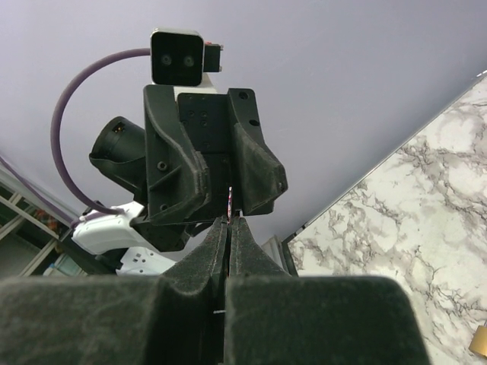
[request] would 29 mm of forward travel leave the gripper short of the key located at 230,199
Return a boolean.
[reply] true
[request] Estimate the left/right move needed to align the gripper with the key located at 230,199. Give it in millimeters. Just the number. Use signs: + is right.
[reply] -5
